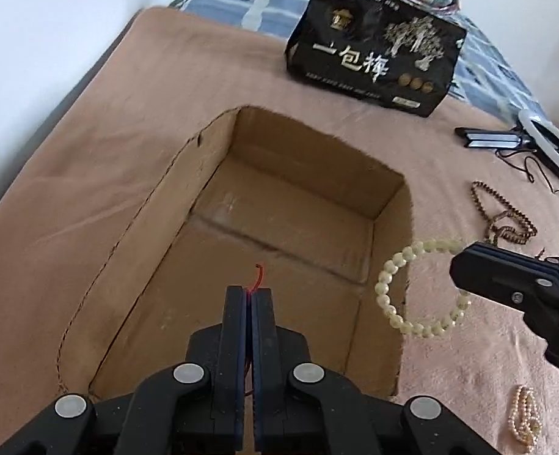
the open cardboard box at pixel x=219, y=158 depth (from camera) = 33.0 centimetres
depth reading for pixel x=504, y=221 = 43.3 centimetres
